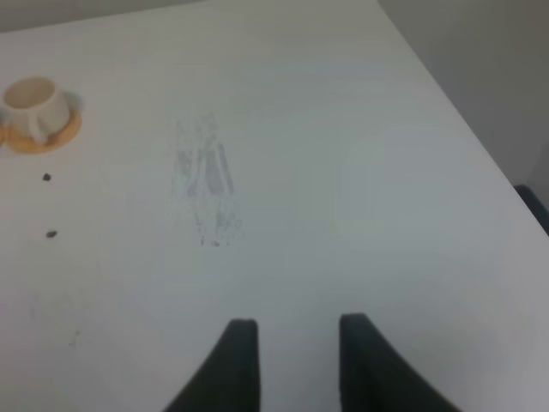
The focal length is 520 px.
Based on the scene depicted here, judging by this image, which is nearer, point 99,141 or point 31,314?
point 31,314

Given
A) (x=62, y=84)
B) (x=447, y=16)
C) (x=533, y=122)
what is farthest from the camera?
(x=533, y=122)

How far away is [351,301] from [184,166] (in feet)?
0.679

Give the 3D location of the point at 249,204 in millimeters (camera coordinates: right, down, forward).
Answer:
(-21, -4, 463)

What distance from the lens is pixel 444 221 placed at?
0.445 metres

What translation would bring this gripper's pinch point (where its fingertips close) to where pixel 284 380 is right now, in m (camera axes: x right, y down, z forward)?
(0.003, 0.088, 0.240)

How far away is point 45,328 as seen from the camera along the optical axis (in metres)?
0.389

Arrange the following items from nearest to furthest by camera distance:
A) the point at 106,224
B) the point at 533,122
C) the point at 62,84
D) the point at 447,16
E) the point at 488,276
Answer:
the point at 488,276 < the point at 106,224 < the point at 62,84 < the point at 447,16 < the point at 533,122

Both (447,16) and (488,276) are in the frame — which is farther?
(447,16)

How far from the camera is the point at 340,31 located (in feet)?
2.090

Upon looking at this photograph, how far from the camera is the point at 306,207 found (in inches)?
18.10

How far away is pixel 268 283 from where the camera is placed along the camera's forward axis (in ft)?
1.345

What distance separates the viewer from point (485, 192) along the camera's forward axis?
46.5 centimetres

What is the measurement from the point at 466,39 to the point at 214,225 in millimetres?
557

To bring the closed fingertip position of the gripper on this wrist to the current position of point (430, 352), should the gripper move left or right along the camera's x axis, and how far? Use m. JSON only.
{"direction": "right", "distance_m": 0.107}

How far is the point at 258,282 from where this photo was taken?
0.411m

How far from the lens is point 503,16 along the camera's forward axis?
29.40 inches

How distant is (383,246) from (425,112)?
0.599 feet

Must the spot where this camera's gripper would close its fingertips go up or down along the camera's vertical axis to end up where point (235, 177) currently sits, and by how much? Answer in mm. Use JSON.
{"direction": "up", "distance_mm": 61}

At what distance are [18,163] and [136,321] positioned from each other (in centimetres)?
22.1

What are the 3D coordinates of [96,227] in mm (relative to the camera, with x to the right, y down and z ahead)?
(-153, 16, 450)

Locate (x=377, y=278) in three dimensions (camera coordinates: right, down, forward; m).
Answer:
(0.083, 0.055, 0.411)

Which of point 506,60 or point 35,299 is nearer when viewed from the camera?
point 35,299

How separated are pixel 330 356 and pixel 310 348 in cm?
1.6

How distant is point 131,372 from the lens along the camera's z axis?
0.366 m

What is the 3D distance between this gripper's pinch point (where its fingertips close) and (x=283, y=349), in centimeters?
26.4

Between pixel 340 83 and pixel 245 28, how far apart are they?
6.18 inches
